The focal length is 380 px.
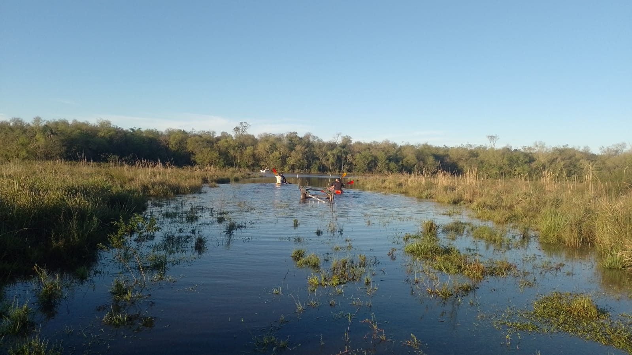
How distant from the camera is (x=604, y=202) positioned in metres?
11.0

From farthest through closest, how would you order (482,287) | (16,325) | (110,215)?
(110,215)
(482,287)
(16,325)

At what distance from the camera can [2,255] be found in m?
6.76

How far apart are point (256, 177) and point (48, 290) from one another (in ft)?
125

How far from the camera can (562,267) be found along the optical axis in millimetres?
8859

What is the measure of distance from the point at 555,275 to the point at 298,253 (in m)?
5.62

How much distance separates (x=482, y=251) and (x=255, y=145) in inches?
2290

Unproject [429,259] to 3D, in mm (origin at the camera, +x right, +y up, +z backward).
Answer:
(2680, -1940, -9094)

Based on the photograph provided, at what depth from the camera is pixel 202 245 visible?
9.56 meters

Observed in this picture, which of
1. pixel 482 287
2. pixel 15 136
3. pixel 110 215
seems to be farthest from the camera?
pixel 15 136

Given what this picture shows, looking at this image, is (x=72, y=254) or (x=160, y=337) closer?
(x=160, y=337)

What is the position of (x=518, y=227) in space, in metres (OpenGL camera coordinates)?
(7.36, -1.81, -13.95)

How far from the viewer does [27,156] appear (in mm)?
26172

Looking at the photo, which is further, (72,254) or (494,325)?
(72,254)

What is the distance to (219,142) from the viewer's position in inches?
2319

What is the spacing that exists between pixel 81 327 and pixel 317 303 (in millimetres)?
3287

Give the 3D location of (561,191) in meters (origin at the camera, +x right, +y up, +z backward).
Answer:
(10.65, -0.62, -16.64)

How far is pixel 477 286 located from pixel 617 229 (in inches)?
187

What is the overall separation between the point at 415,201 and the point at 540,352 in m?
18.8

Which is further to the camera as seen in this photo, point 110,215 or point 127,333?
point 110,215

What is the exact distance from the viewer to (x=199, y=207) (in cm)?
1620

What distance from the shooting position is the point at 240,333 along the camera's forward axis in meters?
5.06

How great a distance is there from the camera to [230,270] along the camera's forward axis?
25.3 ft
